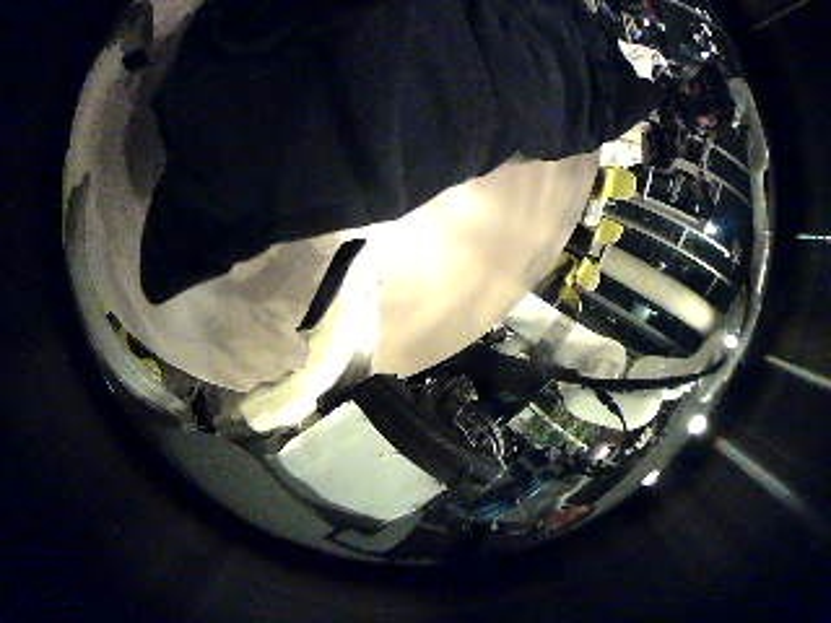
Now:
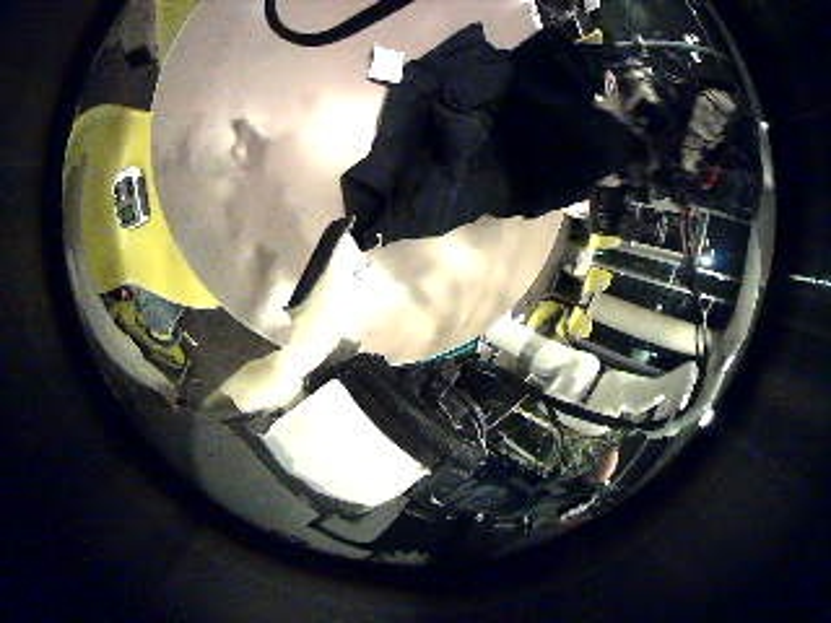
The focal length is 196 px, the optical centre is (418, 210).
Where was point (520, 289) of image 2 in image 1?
[544, 266]
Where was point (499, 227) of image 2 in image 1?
[532, 178]
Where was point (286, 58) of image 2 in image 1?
out of view
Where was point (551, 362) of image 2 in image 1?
[578, 354]
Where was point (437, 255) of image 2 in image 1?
[420, 243]
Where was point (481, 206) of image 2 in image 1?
[508, 138]
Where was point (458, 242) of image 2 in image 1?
[461, 213]
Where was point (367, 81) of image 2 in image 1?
out of view
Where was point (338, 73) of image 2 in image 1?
out of view
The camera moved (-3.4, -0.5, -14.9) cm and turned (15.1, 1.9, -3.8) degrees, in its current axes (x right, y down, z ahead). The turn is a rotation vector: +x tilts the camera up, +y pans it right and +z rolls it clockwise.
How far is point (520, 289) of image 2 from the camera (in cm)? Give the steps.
Same point in image 1: (544, 266)
Lens distortion: too large to triangulate
Depth ≈ 43.3 cm
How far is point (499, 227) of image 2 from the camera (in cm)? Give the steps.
Same point in image 1: (532, 178)
Lens distortion: too large to triangulate
Depth ≈ 34.8 cm
